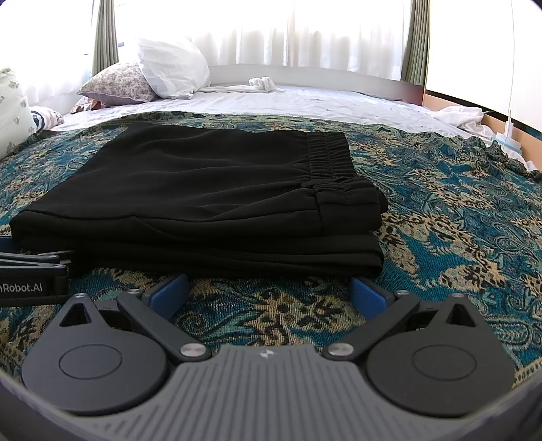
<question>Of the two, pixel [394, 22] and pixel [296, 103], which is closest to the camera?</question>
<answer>Pixel [296, 103]</answer>
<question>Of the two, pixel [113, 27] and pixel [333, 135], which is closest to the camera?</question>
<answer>Pixel [333, 135]</answer>
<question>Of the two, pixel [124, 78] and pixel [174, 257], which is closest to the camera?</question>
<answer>Pixel [174, 257]</answer>
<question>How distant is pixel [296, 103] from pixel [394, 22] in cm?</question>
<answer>~127.3 centimetres</answer>
